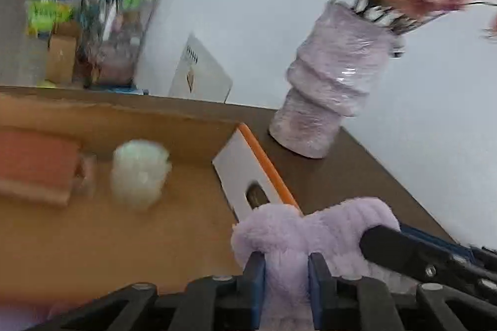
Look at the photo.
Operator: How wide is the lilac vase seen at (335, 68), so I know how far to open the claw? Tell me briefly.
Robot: roughly 12.7cm
